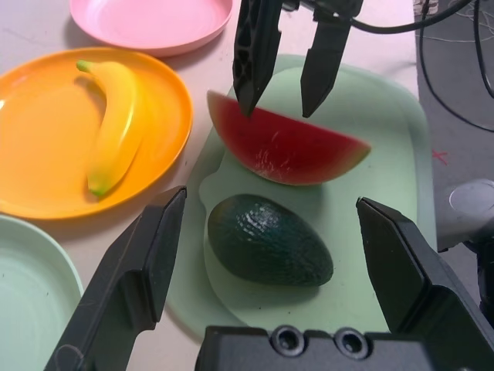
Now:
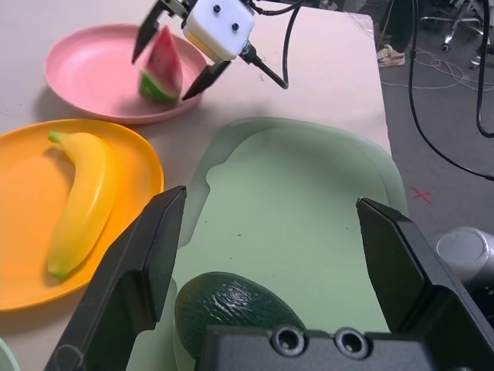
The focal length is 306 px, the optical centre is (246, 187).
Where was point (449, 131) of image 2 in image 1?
[475, 89]
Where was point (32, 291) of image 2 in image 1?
[76, 205]
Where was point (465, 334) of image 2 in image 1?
on the gripper
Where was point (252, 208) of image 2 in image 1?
hidden
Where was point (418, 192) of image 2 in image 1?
[434, 152]
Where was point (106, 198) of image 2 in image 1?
[138, 125]
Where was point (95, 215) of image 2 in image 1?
[129, 140]
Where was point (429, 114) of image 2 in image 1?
[456, 71]
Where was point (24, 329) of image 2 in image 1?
[70, 238]
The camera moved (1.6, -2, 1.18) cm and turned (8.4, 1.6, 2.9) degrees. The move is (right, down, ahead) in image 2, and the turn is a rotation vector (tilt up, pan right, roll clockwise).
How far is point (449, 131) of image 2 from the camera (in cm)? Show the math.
In image 1: (475, 89)
Lens distortion: small
Without the rotation = (475, 89) rotated by (-8.4, -1.6, -2.9) degrees = (450, 128)
Disparity in y = 128 - 131 = -3 px, too small to triangulate
Estimated depth: about 159.2 cm
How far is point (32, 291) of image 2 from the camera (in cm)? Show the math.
In image 1: (76, 205)
Lens distortion: small
Without the rotation = (76, 205) rotated by (-8.4, -1.6, -2.9) degrees = (63, 261)
Disparity in x = 63 - 32 = 31 px
Pixels from centre = 63 - 246 = -183 px
Depth = (focal length * move right - pixels from centre * move ahead) / disparity = (306 * 1.6 - (-183) * 1.18) / 31 = (489.6 - (-215.94)) / 31 = 705.54 / 31 = 22.8 cm
